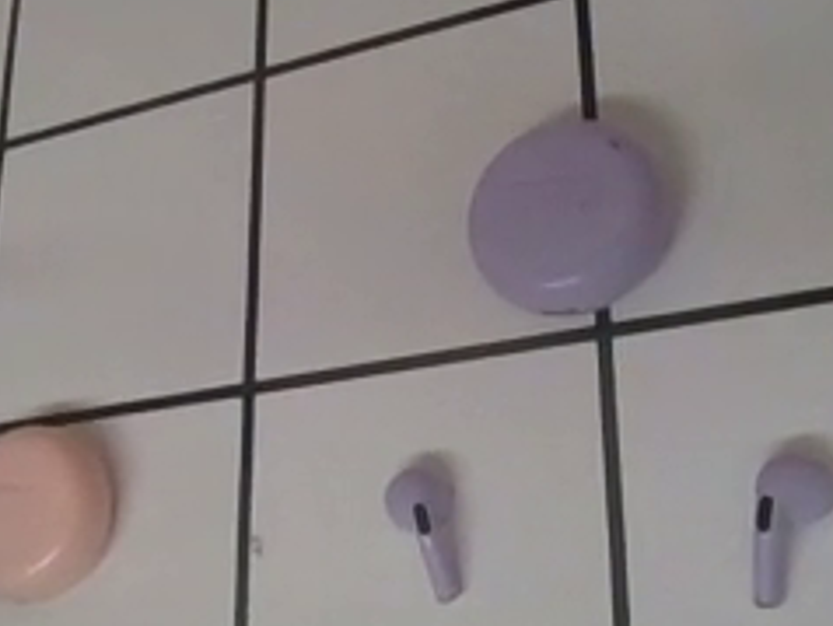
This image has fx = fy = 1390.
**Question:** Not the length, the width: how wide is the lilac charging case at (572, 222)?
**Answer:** Roughly 4.8 centimeters

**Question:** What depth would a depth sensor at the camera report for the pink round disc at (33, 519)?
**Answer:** Roughly 37.7 centimeters

